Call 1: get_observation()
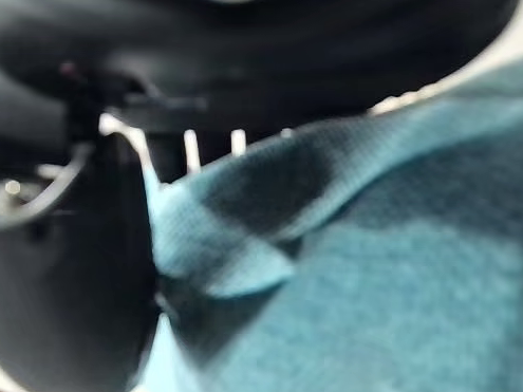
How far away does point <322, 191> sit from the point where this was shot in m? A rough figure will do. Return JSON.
{"result_m": 0.09}
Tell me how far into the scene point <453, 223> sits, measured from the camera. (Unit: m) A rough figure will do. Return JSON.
{"result_m": 0.08}
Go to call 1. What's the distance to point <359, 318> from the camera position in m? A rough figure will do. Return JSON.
{"result_m": 0.08}
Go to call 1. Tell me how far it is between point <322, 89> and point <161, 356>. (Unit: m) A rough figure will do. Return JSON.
{"result_m": 0.09}
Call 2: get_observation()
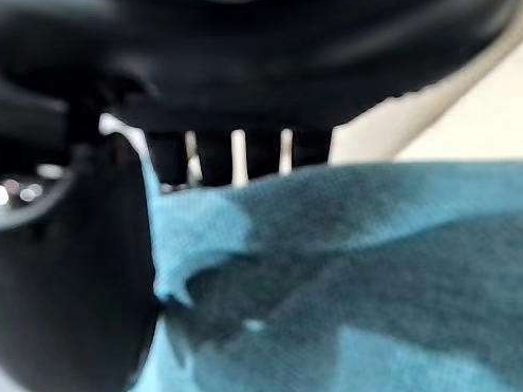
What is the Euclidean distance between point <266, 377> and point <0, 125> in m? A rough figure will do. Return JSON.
{"result_m": 0.09}
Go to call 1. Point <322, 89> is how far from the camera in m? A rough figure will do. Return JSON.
{"result_m": 0.06}
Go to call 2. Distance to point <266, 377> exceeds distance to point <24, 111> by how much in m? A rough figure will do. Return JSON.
{"result_m": 0.03}
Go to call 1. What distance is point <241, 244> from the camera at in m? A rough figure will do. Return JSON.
{"result_m": 0.09}
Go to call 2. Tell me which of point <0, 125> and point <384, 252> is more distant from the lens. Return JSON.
{"result": "point <384, 252>"}
